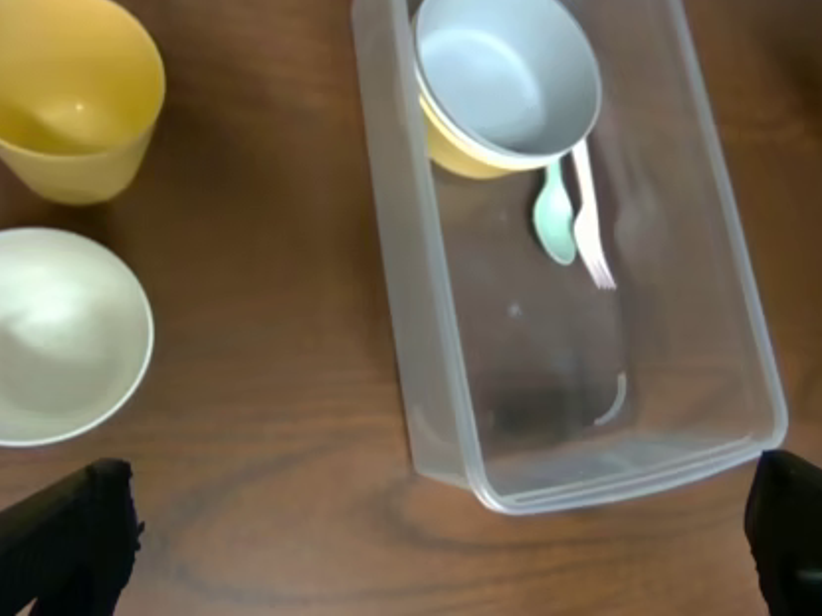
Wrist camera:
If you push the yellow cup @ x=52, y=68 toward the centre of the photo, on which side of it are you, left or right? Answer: left
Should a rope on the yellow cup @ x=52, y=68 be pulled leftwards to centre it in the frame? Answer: no
